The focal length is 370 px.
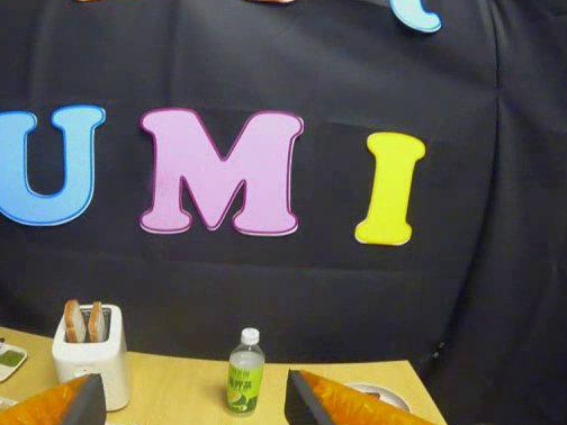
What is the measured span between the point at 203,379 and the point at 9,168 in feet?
2.351

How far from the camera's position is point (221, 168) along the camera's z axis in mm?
789

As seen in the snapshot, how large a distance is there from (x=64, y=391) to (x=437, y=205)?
94.5cm

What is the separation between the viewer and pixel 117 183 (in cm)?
75.1

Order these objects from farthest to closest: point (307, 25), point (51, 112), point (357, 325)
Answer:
point (357, 325) → point (307, 25) → point (51, 112)

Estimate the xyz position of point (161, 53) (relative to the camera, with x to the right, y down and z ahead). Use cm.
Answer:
(-25.4, -42.0, 73.2)

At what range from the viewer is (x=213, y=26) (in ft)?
2.427

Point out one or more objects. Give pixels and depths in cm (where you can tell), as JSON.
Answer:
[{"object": "clear bottle", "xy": [244, 374]}, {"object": "white toaster", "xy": [95, 353], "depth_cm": 49.3}]

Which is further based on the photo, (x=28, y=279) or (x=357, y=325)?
(x=357, y=325)

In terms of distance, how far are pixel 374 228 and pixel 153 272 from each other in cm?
53.5

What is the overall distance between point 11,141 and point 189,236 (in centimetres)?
51.0

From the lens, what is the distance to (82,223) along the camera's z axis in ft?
2.445

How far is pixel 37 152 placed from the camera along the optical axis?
2.304 ft

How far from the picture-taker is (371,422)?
98mm

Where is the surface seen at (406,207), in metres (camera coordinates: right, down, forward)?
(0.311, -0.017, 0.890)

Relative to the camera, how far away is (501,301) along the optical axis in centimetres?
87.4

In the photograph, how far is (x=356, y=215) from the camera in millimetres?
865

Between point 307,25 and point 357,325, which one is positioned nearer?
point 307,25
